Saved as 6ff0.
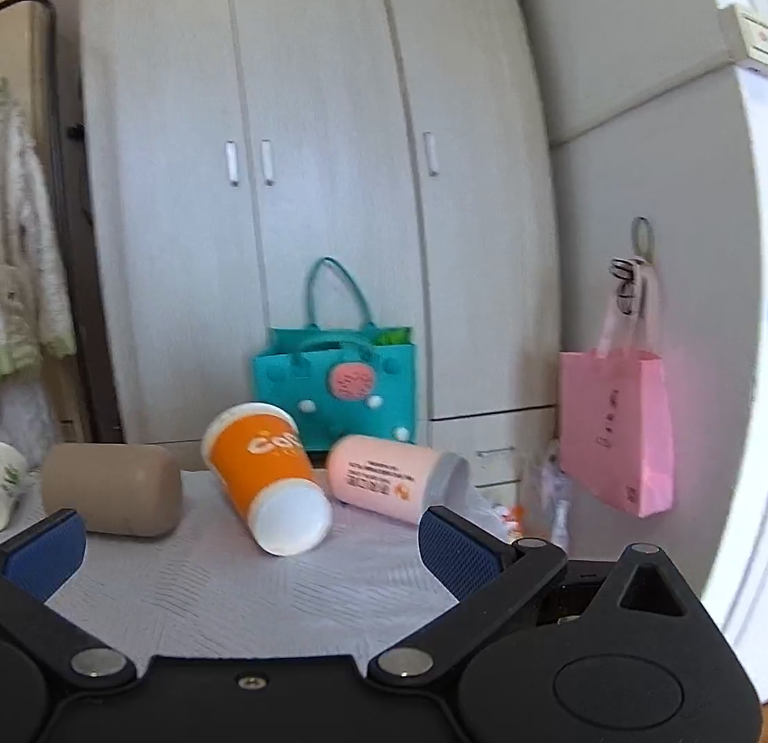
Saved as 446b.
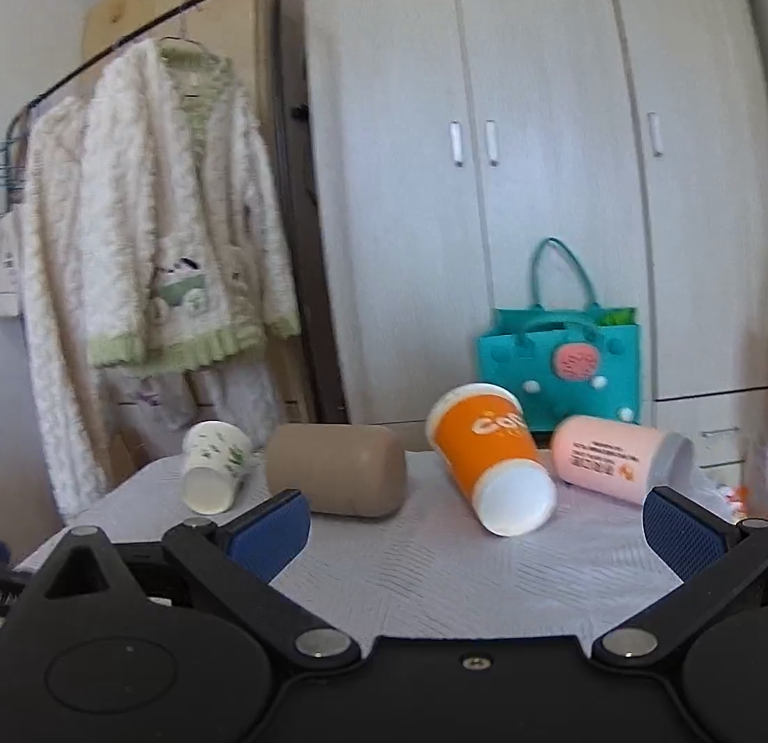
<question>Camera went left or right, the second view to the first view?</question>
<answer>right</answer>
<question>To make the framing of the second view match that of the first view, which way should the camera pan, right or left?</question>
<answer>right</answer>
